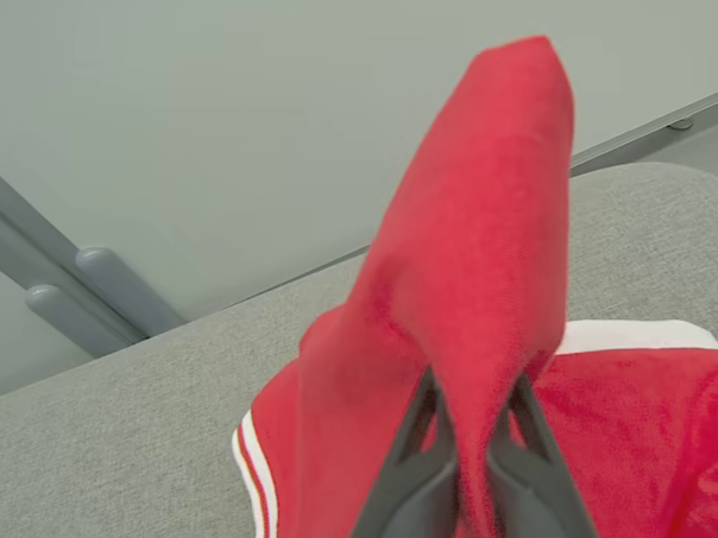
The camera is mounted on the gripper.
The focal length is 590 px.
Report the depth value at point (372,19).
Looks like 53.7 centimetres.
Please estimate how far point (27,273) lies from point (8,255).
About 2.6 centimetres apart.
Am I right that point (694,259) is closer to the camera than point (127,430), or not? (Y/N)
Y
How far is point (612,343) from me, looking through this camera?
It's roughly 24.1 centimetres from the lens.
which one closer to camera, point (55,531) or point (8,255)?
Point (55,531) sits closer.
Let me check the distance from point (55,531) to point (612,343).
It comes to 28.3 centimetres.
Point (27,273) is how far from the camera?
Point (27,273) sits about 63.5 centimetres away.
